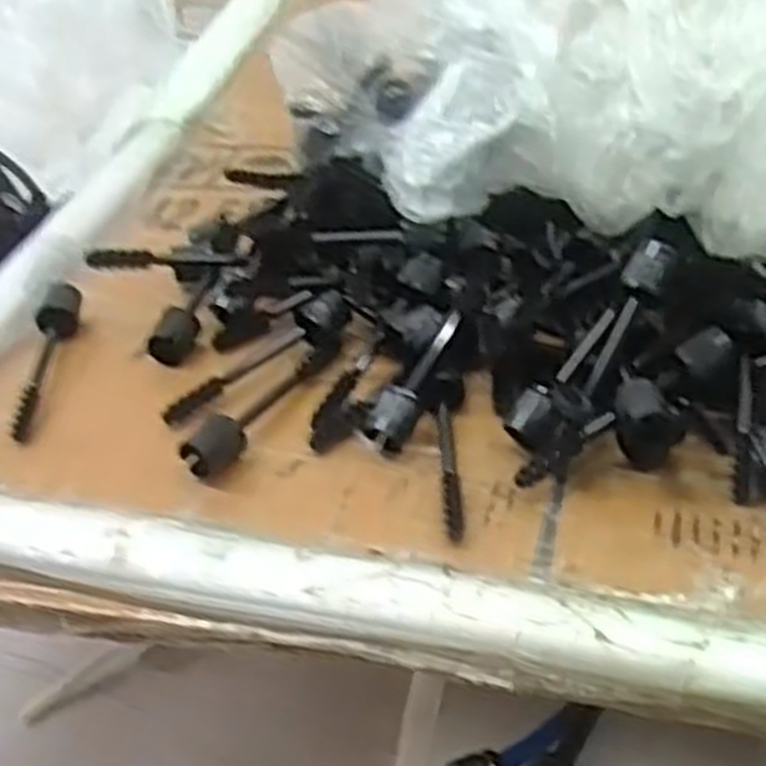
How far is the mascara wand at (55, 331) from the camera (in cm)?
39.8
